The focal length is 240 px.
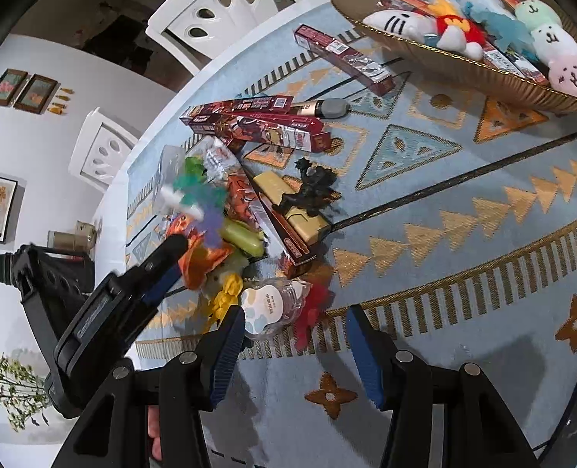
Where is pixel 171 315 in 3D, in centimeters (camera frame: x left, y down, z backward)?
(15.4, 10.5, -27.4)

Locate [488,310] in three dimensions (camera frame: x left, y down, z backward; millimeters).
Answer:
(-124, 45, -104)

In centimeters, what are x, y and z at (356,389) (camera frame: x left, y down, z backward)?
(-4.9, 11.2, -14.2)

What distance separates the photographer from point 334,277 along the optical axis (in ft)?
0.551

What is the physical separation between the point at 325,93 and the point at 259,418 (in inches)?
12.67

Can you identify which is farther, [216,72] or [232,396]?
[216,72]

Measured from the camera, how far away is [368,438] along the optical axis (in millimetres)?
126

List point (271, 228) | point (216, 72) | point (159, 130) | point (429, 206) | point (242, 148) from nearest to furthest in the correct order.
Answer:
1. point (429, 206)
2. point (271, 228)
3. point (242, 148)
4. point (216, 72)
5. point (159, 130)

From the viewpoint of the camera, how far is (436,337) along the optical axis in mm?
121

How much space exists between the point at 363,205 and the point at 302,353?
12.2 cm

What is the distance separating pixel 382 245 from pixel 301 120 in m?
0.118

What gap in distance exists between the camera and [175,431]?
0.133 ft

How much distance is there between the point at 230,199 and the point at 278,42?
0.247 metres

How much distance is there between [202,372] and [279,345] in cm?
12.6

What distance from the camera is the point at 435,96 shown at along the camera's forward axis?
141mm

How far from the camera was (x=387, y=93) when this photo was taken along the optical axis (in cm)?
16.5

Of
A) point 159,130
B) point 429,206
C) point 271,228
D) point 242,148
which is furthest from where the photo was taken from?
point 159,130

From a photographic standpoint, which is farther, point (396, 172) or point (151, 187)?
point (151, 187)

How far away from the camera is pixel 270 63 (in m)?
0.251

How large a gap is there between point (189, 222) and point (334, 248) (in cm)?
11.6

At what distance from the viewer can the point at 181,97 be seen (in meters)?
0.385

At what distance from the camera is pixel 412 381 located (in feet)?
0.192

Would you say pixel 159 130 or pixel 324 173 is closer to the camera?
pixel 324 173
